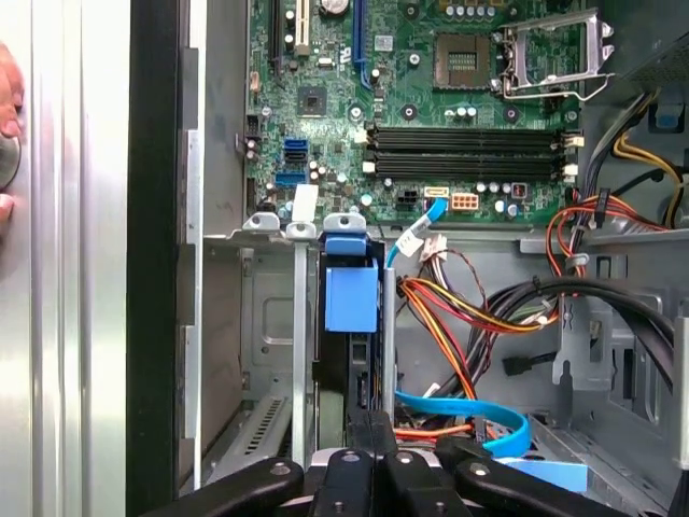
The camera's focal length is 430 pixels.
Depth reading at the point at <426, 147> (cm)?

Maybe 30.9 cm.

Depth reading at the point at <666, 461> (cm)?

Maybe 22.4 cm.

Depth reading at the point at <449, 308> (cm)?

Maybe 25.6 cm.

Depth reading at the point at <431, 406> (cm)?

Maybe 21.8 cm.

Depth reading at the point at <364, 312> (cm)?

Maybe 17.6 cm.

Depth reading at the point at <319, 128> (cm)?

Maybe 31.6 cm.

